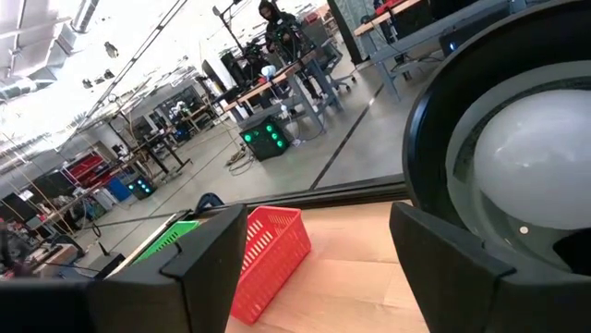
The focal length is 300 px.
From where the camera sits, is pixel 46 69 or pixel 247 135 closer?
pixel 247 135

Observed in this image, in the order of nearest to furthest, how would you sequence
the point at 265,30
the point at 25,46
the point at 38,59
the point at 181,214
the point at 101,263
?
the point at 181,214, the point at 101,263, the point at 265,30, the point at 25,46, the point at 38,59

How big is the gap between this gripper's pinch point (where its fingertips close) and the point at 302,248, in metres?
0.30

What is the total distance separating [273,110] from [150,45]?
2.53m

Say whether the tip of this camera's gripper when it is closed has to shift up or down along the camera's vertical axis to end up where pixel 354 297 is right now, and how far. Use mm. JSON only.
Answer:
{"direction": "down", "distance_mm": 115}

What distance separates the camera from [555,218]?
123 millimetres

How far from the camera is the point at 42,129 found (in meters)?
4.62

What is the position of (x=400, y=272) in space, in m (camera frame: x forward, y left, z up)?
(0.294, -0.105, -0.106)

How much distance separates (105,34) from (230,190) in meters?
3.13

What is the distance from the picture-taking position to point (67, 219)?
17.754 ft

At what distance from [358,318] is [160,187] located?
19.922ft

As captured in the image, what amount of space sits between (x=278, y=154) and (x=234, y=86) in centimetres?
107.1

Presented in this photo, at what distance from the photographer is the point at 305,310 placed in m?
0.32

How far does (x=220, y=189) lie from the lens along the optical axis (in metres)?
4.01

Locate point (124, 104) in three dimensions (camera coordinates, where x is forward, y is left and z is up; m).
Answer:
(4.906, 2.802, 0.994)

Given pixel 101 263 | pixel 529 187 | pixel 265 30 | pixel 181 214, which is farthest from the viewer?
pixel 265 30

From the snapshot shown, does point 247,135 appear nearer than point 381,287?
No

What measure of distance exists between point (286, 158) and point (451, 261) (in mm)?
3487

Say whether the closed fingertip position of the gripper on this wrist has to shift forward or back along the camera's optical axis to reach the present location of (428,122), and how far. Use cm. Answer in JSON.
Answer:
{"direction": "forward", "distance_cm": 3.8}

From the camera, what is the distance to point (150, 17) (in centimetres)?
448.8

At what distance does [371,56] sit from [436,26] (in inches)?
25.32

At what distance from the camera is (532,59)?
0.14m

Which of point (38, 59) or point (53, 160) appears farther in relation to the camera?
point (53, 160)

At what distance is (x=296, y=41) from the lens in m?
3.62

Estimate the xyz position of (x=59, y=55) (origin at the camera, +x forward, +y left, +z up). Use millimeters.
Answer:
(4379, 3464, 1598)

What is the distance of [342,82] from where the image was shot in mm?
4659

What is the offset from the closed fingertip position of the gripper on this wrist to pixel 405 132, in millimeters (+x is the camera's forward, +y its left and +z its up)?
(37, -44, 34)
